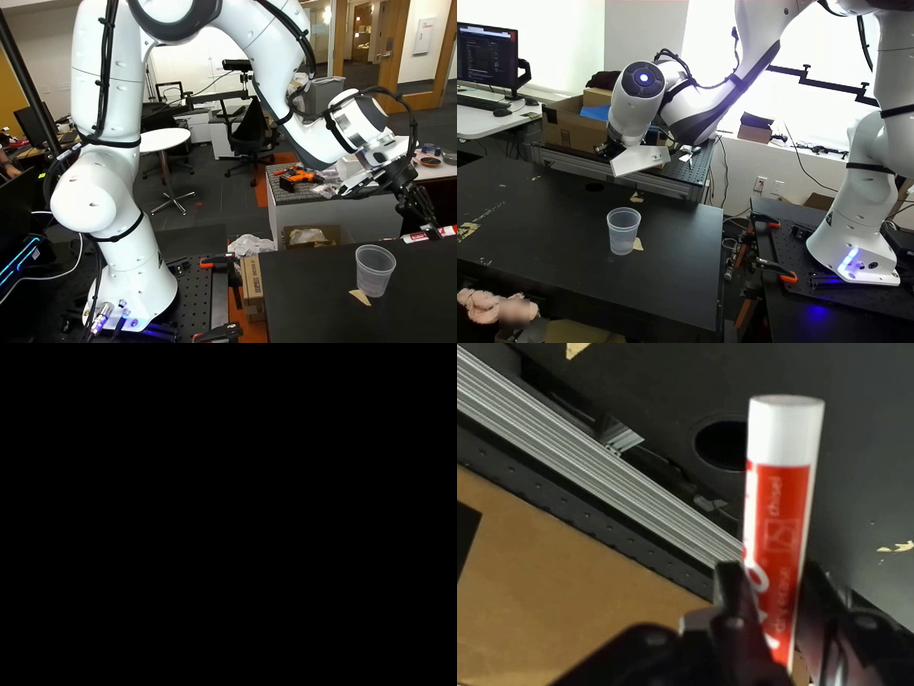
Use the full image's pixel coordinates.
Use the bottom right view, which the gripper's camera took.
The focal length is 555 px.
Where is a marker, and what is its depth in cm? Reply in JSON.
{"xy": [780, 513], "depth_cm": 14.1}
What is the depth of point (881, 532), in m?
0.61
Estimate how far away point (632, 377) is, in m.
0.46
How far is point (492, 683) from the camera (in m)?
0.40
